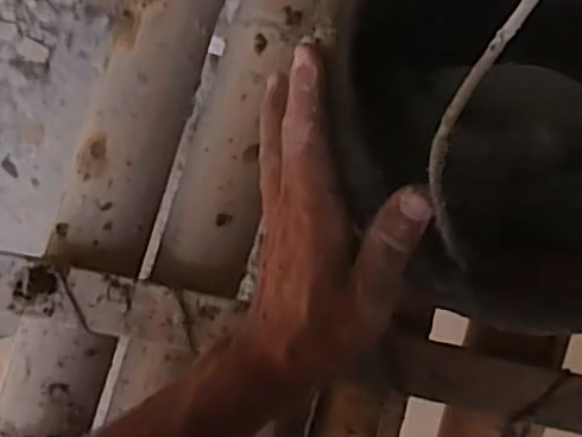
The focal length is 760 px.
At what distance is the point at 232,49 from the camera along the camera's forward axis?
20.67 inches

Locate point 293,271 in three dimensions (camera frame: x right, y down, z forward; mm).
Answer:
(1, 24, 347)

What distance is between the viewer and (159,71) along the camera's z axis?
0.517 metres

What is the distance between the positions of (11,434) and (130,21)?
284 mm

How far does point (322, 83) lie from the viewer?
1.133ft

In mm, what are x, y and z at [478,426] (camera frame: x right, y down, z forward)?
(131, 146, 530)

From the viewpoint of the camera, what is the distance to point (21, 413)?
0.505 m

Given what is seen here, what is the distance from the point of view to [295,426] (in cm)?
52.4

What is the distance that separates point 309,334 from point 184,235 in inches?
7.90

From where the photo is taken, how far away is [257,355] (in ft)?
1.153

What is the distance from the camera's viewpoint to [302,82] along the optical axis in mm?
336

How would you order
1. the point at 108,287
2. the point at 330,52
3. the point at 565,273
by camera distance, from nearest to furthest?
the point at 330,52, the point at 565,273, the point at 108,287

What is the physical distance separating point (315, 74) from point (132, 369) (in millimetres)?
279

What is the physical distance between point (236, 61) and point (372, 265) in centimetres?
23.6

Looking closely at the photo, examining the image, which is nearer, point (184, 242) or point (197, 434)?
point (197, 434)

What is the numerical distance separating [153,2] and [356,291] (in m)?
0.278

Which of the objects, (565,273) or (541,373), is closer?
(565,273)

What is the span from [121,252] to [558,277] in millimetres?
282

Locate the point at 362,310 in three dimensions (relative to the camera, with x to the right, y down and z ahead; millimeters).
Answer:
(32, 41, 337)

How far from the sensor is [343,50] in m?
0.345

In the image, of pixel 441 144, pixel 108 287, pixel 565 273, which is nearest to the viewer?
pixel 441 144

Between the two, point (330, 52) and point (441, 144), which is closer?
point (441, 144)

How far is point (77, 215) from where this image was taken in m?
0.510
